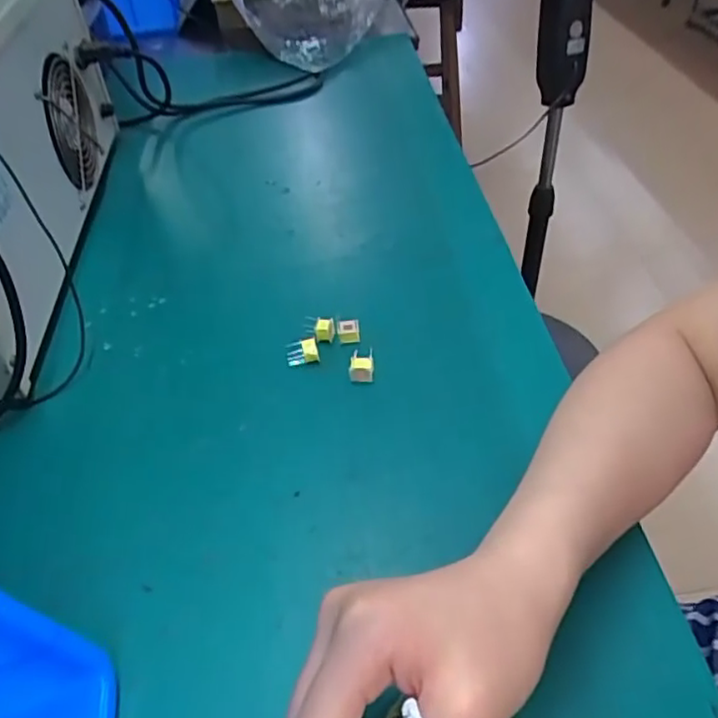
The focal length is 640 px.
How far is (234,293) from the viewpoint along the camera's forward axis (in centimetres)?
53.6

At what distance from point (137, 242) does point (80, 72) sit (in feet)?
0.585

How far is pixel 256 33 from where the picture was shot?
37.83 inches

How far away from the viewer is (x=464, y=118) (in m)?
1.553

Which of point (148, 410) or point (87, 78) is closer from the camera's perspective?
point (148, 410)

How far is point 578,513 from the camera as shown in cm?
28.1

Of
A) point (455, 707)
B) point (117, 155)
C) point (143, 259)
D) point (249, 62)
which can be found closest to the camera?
point (455, 707)

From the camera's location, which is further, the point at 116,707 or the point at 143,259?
the point at 143,259

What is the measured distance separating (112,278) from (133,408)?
19.7 centimetres

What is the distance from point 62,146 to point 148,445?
0.328 metres

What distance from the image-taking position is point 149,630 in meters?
0.341

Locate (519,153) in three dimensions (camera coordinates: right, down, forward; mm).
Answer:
(267, -342, 1064)

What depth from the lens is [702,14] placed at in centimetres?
229.5

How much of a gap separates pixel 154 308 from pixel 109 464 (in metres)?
0.158

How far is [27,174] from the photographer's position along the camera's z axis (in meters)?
0.570

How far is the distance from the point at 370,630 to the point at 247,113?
708 millimetres

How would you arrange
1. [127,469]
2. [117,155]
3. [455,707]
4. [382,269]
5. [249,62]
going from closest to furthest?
[455,707] → [127,469] → [382,269] → [117,155] → [249,62]

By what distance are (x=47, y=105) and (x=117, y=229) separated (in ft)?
0.480

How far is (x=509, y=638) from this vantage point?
23.4 centimetres

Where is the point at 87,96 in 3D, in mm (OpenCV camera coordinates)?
(-281, -272, 664)

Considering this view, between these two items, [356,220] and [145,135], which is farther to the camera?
[145,135]

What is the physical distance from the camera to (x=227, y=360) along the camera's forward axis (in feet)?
1.587

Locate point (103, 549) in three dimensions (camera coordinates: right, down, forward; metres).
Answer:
(-0.153, 0.115, 0.382)
